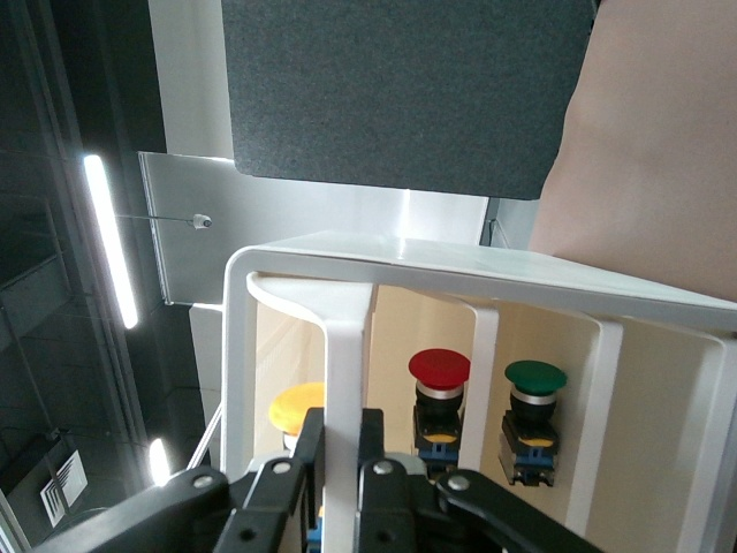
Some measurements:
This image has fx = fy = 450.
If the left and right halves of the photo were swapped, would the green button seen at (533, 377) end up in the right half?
No.
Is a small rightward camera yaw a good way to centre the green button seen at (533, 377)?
Yes.
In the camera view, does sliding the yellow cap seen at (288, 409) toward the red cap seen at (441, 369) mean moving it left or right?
Right.
